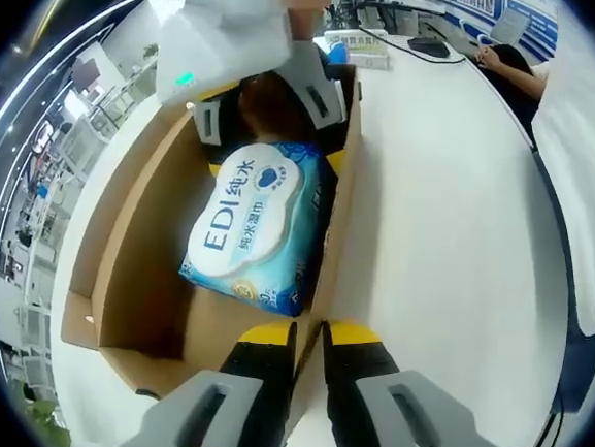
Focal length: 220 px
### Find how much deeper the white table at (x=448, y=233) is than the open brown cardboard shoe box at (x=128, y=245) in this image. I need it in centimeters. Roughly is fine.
2 centimetres

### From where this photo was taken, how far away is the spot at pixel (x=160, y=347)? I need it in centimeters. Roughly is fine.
16 centimetres

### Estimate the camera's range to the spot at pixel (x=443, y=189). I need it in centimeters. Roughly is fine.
18 centimetres

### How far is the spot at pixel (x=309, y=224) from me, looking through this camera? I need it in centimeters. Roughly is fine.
15 centimetres

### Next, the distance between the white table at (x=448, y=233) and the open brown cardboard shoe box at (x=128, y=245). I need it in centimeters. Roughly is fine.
27 centimetres

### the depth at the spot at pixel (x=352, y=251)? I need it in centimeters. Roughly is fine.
18 centimetres

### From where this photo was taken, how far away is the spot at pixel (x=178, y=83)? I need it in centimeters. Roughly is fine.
7 centimetres

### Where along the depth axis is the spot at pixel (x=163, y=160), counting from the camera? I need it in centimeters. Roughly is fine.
16 centimetres

